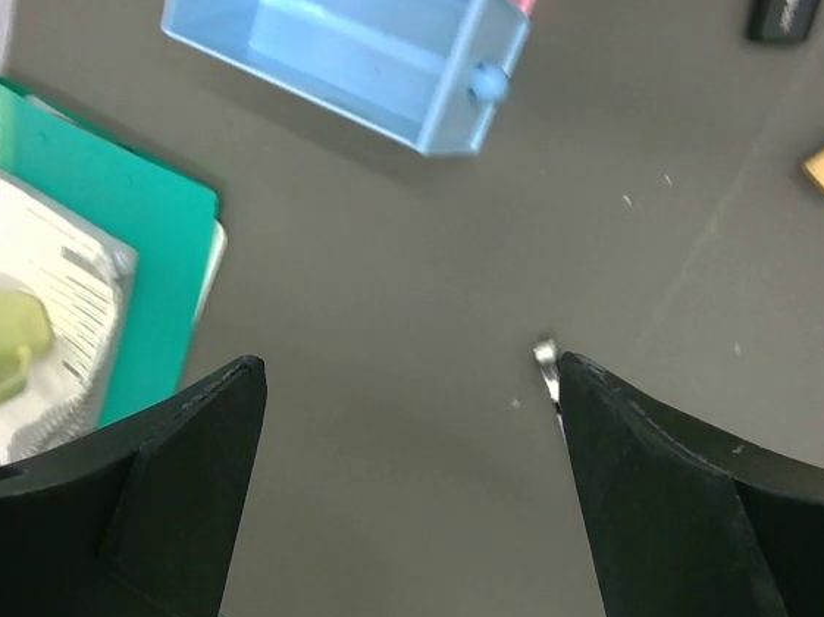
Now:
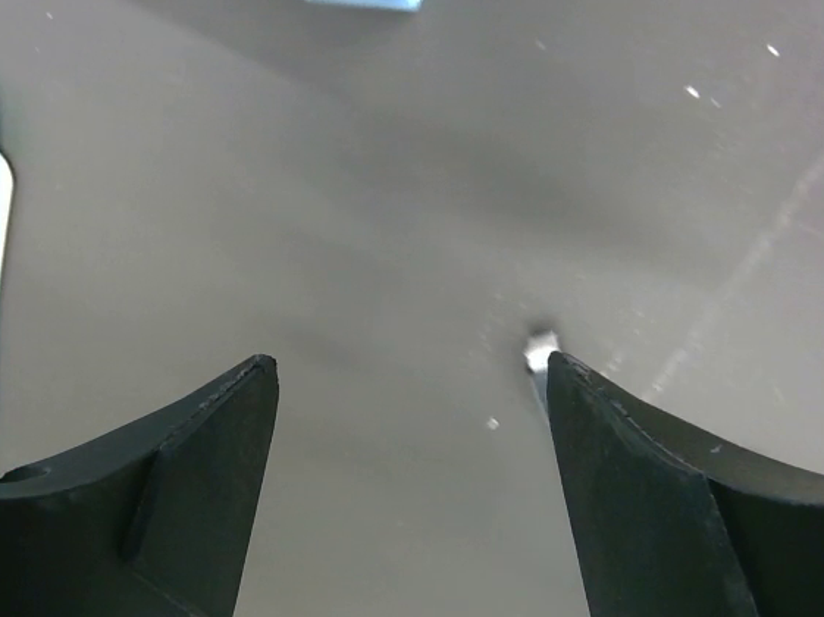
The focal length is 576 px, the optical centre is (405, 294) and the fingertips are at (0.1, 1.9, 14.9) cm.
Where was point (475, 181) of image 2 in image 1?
[508, 249]
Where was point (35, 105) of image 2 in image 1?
[248, 198]
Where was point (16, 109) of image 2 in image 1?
[235, 200]
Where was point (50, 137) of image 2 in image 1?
[254, 217]
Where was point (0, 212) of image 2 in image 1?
[214, 259]
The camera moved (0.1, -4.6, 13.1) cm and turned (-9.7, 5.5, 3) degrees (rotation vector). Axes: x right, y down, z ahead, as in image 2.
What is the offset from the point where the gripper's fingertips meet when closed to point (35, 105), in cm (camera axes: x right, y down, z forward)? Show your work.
In image 1: (248, 198)
Lens distortion: small
Corrected for the turn = (248, 198) rotated by (9.7, -5.5, -3) degrees = (170, 100)
Disparity in x = 170 - 35 = 135 px
Pixels from centre = 170 - 405 = -235 px
Depth = (focal length × move right - pixels from centre × move ahead) / disparity = (576 × 0.1 - (-235) × 13.1) / 135 = (57.6 - (-3078.5)) / 135 = 3136.1 / 135 = 23.2 cm
Right of the camera ≈ -15.1 cm
Down from the camera ≈ -7.8 cm
Offset = (right, down, depth) - fingertips = (-15.1, -7.8, 23.2) - (0.1, 1.9, 14.9) = (-15.2, -9.7, 8.3) cm
Between the fingers? no
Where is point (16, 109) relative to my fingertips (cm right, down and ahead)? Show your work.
In image 1: (235, 200)
Lens distortion: small
Corrected for the turn = (235, 200) rotated by (9.7, -5.5, -3) degrees = (156, 102)
Disparity in x = 156 - 16 = 140 px
Pixels from centre = 156 - 405 = -249 px
Depth = (focal length × move right - pixels from centre × move ahead) / disparity = (576 × 0.1 - (-249) × 13.1) / 140 = (57.6 - (-3261.9)) / 140 = 3319.5 / 140 = 23.7 cm
Right of the camera ≈ -16.2 cm
Down from the camera ≈ -7.7 cm
Offset = (right, down, depth) - fingertips = (-16.2, -7.7, 23.7) - (0.1, 1.9, 14.9) = (-16.3, -9.6, 8.8) cm
Between the fingers? no
